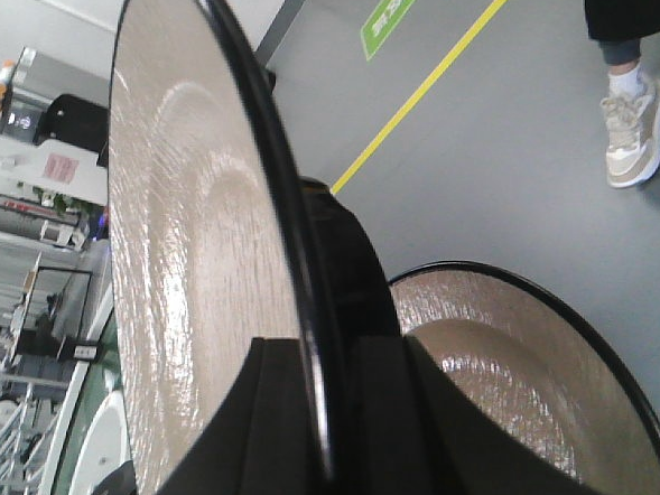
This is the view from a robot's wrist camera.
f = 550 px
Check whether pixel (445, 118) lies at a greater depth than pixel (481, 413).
yes

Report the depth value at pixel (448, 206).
approximately 181.9 cm

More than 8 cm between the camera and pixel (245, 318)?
yes

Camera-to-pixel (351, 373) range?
approximately 9.3 cm

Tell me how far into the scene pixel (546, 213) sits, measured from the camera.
approximately 146.7 cm

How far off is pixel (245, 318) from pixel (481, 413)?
approximately 11.5 cm

